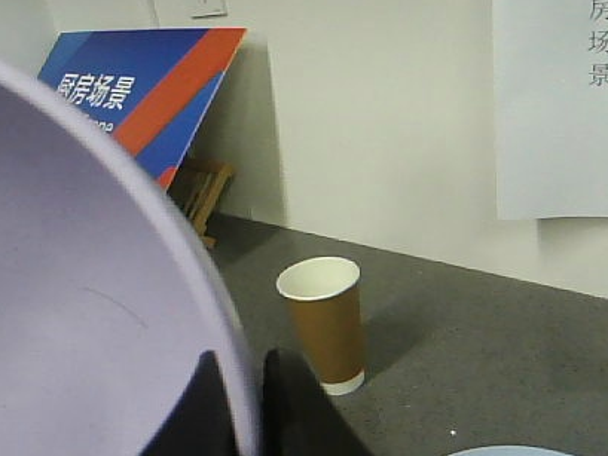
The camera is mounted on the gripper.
At what distance from the camera does the spot at (275, 269) appear? Answer in inches. -> 40.2 inches
Is the spot at (547, 392) more in the foreground than the spot at (70, 434)? True or false? -> False
How far away from the viewer does the spot at (31, 419) sit? Answer in inches. -> 6.3 inches
I want to know how far the spot at (335, 419) is from the camera. Answer in inches. -> 3.7 inches
